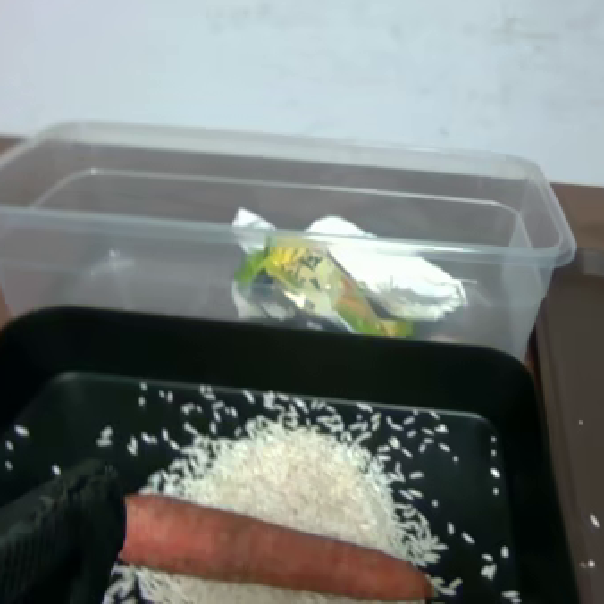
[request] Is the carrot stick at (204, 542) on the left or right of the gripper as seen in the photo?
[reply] left
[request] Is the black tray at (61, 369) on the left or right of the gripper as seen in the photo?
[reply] left
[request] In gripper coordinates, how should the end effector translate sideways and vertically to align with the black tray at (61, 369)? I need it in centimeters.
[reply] left 17.7 cm / down 11.1 cm
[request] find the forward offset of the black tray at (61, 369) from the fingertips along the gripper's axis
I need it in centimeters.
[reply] 19.6 cm
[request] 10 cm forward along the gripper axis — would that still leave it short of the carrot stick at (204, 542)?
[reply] no
